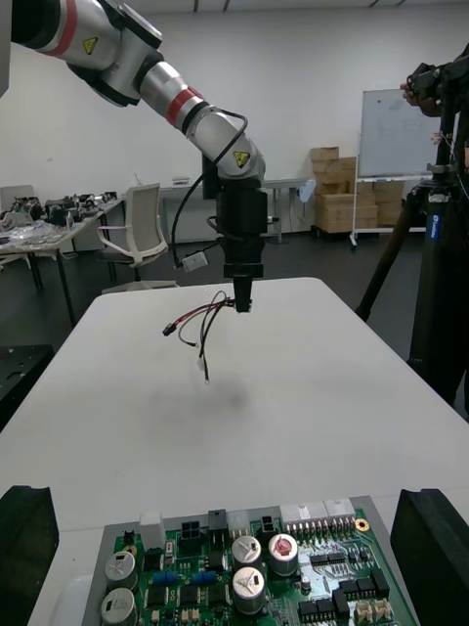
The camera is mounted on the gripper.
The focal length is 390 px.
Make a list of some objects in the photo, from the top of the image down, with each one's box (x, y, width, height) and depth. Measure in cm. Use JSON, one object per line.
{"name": "black tripod", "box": [356, 62, 112, 324], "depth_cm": 95.2}
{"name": "whiteboard", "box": [359, 89, 81, 89], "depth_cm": 417.7}
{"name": "cardboard box", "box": [310, 147, 29, 14], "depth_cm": 464.3}
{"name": "cardboard box", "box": [339, 157, 18, 15], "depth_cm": 462.9}
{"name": "cardboard box", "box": [313, 159, 29, 15], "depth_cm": 465.5}
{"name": "cardboard box", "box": [343, 169, 13, 25], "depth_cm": 467.6}
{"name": "cardboard box", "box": [315, 171, 29, 13], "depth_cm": 470.5}
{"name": "cardboard box", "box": [315, 181, 32, 16], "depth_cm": 479.8}
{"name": "cardboard box", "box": [373, 182, 31, 20], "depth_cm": 451.9}
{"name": "cardboard box", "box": [357, 182, 16, 13], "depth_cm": 449.6}
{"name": "white office chair", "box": [97, 184, 80, 109], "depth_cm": 306.3}
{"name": "cardboard box", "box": [320, 194, 55, 15], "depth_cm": 456.7}
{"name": "cardboard box", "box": [377, 201, 26, 26], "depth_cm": 460.4}
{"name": "cardboard box", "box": [315, 203, 62, 31], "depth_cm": 464.8}
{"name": "green circuit board", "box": [114, 519, 302, 107], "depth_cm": 23.5}

